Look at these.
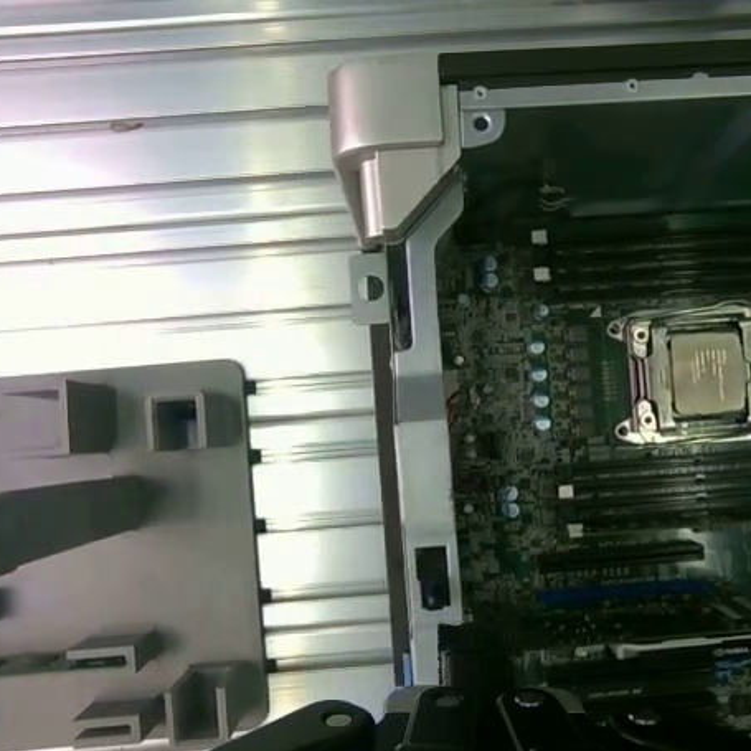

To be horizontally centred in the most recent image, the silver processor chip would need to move left.
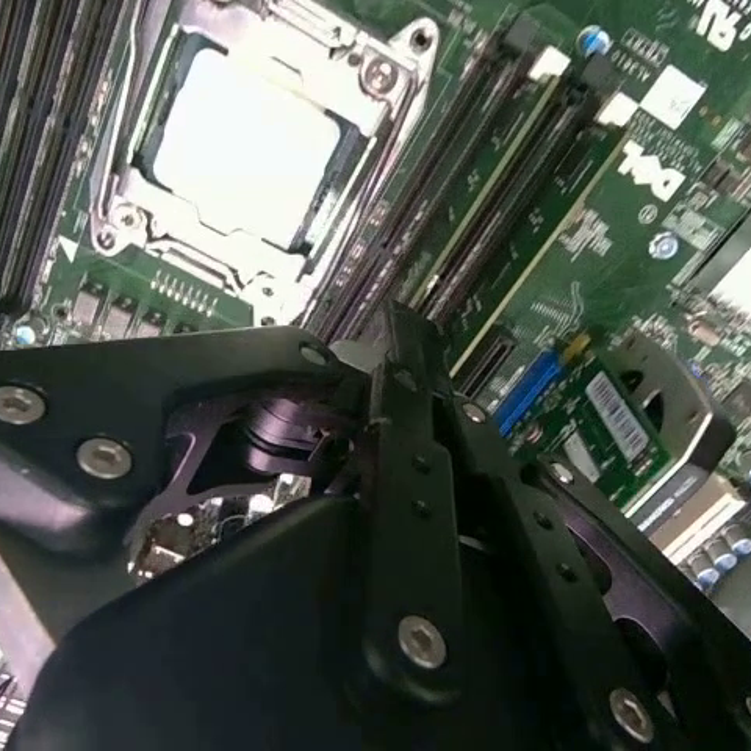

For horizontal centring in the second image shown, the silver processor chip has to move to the right.
